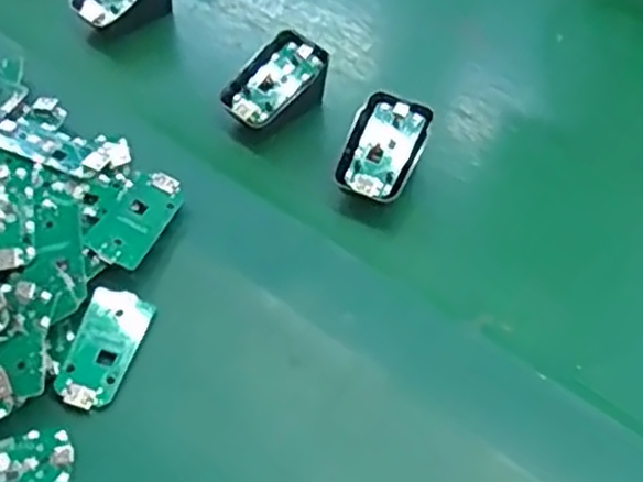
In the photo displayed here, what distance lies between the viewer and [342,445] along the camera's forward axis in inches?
14.75

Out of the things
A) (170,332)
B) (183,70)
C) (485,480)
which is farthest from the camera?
(183,70)

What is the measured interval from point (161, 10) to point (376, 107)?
0.208m

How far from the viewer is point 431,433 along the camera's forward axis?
378 millimetres

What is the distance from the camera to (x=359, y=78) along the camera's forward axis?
55.8 centimetres

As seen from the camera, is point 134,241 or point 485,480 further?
point 134,241

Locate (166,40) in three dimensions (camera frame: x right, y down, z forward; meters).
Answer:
(-0.114, -0.148, 0.578)

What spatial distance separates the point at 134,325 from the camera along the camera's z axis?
41.0 cm

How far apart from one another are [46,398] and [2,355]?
30 millimetres

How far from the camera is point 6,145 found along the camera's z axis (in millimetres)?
451

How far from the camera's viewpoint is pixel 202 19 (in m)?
0.587

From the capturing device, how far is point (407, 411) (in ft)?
1.260

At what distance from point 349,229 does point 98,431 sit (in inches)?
7.39

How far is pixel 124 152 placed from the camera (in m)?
0.476

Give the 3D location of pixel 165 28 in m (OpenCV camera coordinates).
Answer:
(-0.116, -0.159, 0.585)

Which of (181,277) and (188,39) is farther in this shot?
(188,39)

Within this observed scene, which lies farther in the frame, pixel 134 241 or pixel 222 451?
pixel 134 241

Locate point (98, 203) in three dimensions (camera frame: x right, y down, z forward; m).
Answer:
(-0.124, -0.021, 0.440)

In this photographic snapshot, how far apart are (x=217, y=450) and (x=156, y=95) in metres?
0.264

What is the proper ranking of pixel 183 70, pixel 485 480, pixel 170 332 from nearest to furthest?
1. pixel 485 480
2. pixel 170 332
3. pixel 183 70

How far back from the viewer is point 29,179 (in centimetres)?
43.7

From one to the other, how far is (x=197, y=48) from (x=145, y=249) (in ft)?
0.652

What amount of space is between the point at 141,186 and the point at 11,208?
0.227 feet
